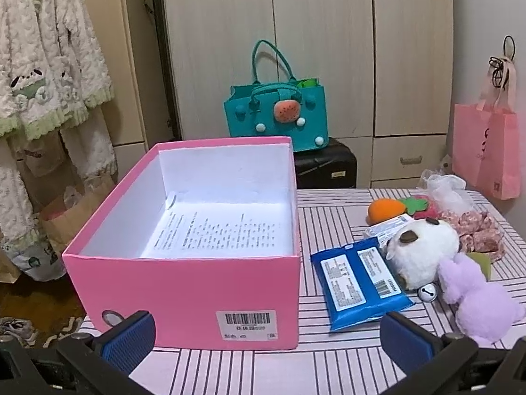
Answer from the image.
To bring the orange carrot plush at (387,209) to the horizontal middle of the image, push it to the left.
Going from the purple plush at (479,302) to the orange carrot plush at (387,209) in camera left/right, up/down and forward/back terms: 4.1 centimeters left, 10.0 centimeters up and 16.9 centimeters forward.
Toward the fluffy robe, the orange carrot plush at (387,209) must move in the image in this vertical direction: up.
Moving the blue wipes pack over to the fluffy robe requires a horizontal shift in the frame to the left.
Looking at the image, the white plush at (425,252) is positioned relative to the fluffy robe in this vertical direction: down.
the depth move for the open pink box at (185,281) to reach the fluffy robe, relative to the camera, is farther
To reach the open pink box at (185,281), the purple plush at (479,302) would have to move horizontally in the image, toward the left.
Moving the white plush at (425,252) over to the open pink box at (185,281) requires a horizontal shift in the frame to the left.
